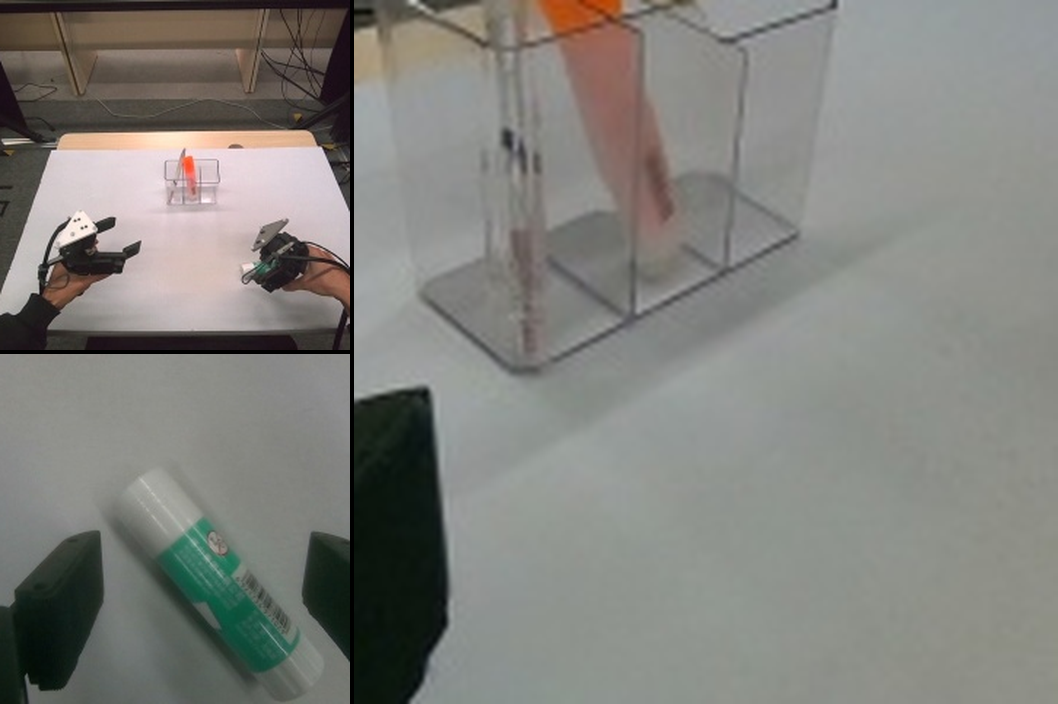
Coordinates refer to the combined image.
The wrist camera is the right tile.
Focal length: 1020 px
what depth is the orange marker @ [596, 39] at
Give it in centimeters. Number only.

25.4

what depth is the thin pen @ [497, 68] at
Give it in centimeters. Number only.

24.3

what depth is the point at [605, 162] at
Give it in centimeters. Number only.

27.8

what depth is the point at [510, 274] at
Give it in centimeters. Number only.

28.4

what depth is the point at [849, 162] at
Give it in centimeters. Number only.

42.2

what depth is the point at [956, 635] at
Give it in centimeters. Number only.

24.0

